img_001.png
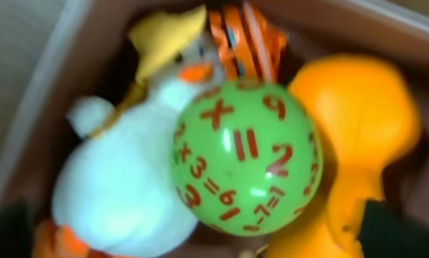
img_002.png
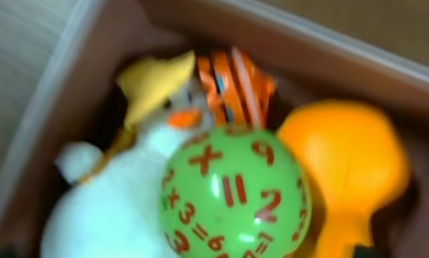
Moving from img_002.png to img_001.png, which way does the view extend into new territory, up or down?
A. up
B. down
B
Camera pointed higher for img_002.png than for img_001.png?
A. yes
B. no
A
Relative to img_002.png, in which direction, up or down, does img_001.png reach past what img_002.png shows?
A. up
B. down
B
